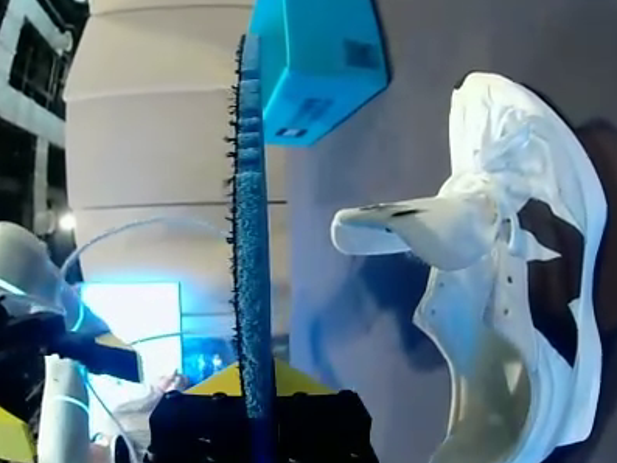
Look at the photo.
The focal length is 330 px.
**For the point at <477, 370> and the tongue seen at <411, 224>, whose distance to the camera is larger?**
Between the point at <477, 370> and the tongue seen at <411, 224>, the one lying at greater depth is the point at <477, 370>.

**the point at <157, 131> or the point at <459, 90> nearer to camera**
Of the point at <157, 131> and the point at <459, 90>, the one in front from the camera's view is the point at <459, 90>.

**Which is further off, the point at <199, 373> or the point at <122, 42>?**
Checking the point at <199, 373> against the point at <122, 42>, the farther from the camera turns out to be the point at <199, 373>.

**How far is the point at <204, 106> from where the picture was taken? [m] Round it.**
The range from the camera to the point at <204, 106> is 1.7 m.

**Where along the depth axis is the point at <118, 10>, counting from the camera? [m] Round it.**
The range from the camera to the point at <118, 10> is 1.6 m.

**So how far is the point at <122, 42> from the tongue seen at <411, 224>? [m] Round it.**
The distance from the point at <122, 42> to the tongue seen at <411, 224> is 2.2 m.

